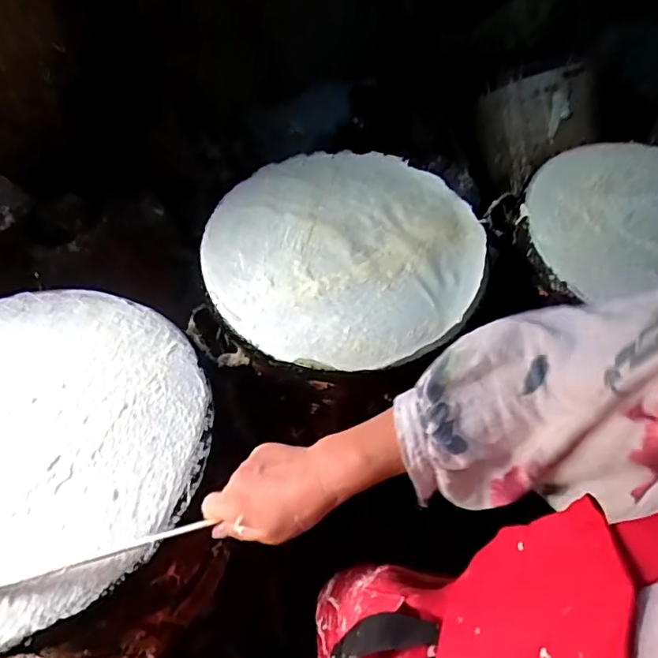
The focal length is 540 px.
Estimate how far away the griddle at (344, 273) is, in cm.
69.1
